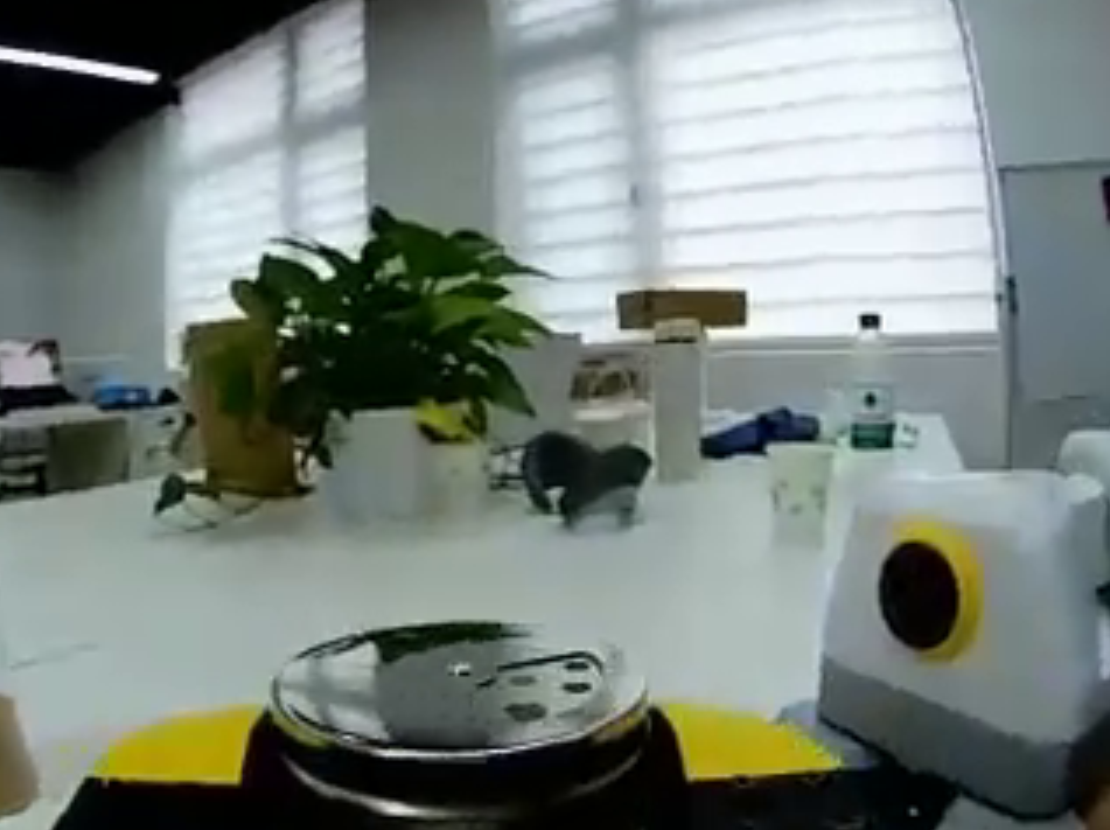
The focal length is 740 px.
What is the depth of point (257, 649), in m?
0.46
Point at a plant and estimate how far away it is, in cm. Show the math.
Location: (400, 323)
Edge pixels: (223, 364), (507, 301)
Apparent size = √((507 − 223)² + (364 − 301)²) = 291 px
Physical size ≈ 32.9 cm
Depth = focal length × physical size ÷ apparent size = 740 × 32.9 ÷ 291 = 83.7 cm
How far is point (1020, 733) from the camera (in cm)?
9.3
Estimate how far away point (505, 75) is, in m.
2.63
